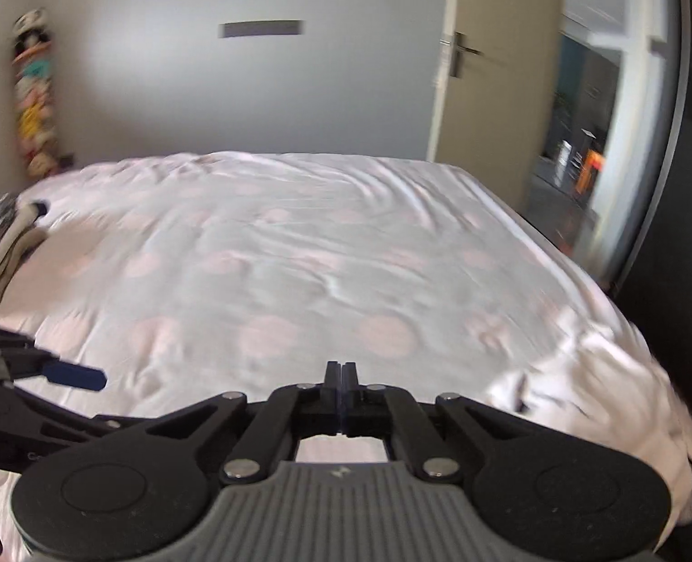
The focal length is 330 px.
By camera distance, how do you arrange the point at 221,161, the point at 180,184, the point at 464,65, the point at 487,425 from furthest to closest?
the point at 464,65, the point at 221,161, the point at 180,184, the point at 487,425

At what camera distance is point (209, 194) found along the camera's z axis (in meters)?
0.77

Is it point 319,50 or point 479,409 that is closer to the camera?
point 479,409

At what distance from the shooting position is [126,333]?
1.254 feet

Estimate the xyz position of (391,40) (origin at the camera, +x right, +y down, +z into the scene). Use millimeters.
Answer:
(247, -1293, 1482)

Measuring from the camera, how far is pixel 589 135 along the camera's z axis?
3128 millimetres

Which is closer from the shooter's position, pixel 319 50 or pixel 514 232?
pixel 514 232

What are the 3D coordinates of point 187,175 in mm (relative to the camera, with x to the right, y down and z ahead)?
(-459, -309, 880)

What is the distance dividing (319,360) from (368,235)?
12.42 inches

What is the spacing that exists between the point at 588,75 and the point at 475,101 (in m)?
4.13

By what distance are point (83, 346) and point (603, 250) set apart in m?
1.94

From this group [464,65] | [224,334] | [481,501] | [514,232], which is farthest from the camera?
[464,65]

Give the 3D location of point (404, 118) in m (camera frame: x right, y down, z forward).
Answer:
(0.328, -0.908, 1.729)

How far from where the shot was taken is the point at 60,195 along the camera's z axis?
77.3 centimetres

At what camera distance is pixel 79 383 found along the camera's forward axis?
19.1 centimetres

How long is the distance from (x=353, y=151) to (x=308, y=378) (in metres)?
1.69

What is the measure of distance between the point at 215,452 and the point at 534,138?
2333 millimetres

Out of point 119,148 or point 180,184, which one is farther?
point 119,148

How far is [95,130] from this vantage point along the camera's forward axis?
1535 millimetres

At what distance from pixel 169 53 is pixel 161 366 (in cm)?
188.7

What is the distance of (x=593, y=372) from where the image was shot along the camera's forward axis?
9.89 inches

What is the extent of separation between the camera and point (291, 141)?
5.835 feet

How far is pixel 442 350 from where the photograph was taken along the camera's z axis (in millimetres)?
416
